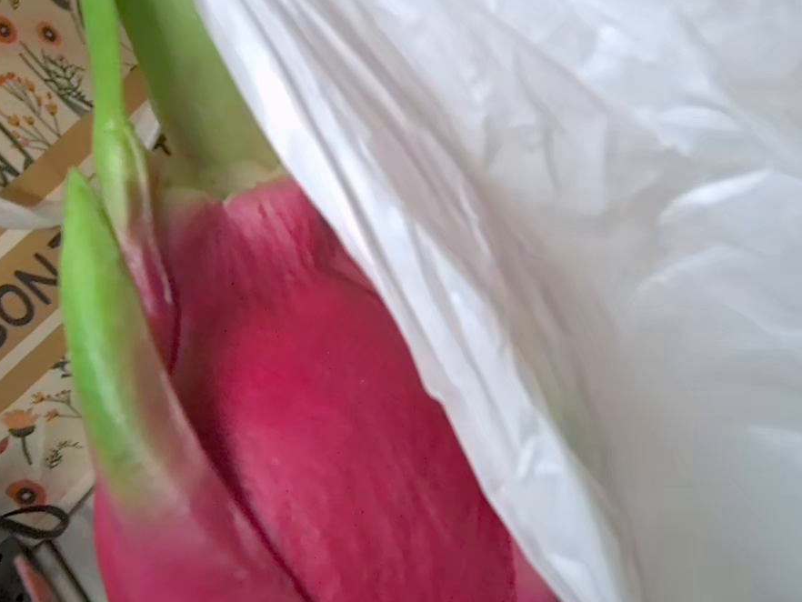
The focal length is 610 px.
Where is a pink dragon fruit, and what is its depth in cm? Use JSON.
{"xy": [316, 566], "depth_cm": 7.5}
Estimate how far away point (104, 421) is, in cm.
7.5
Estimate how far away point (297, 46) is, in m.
0.089
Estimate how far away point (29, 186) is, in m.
0.366
